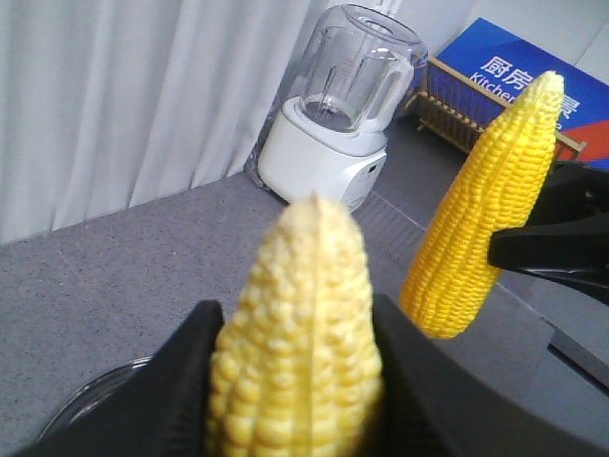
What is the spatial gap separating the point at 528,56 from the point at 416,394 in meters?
1.52

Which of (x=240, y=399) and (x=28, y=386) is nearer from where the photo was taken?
(x=240, y=399)

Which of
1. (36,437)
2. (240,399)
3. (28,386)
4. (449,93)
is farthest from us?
(449,93)

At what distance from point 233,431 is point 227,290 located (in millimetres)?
663

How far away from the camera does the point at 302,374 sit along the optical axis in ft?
0.29

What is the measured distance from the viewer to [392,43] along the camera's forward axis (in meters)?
0.79

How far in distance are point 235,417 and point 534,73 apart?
148.4 centimetres

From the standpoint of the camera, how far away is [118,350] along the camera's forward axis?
60.5 cm

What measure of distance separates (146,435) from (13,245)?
0.70 metres

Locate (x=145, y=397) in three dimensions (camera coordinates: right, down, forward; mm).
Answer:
(-24, 26, 76)

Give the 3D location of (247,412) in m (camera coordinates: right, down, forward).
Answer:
(-0.010, 0.032, 0.090)

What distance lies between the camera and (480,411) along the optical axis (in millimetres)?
73

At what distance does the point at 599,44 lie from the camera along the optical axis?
1.31 meters

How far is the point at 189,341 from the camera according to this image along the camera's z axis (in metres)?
0.10

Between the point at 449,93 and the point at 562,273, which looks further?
the point at 449,93

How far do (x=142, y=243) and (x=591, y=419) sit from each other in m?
0.92

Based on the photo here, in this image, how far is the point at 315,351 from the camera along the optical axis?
89 mm

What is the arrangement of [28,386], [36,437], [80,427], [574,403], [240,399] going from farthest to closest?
1. [574,403]
2. [28,386]
3. [36,437]
4. [240,399]
5. [80,427]

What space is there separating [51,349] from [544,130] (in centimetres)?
55.2

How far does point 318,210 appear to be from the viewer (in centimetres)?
10.0

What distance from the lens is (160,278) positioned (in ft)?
2.34

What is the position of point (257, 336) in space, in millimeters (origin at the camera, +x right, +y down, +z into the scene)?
(-9, 20, 92)

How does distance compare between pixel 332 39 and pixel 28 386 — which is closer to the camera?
pixel 28 386
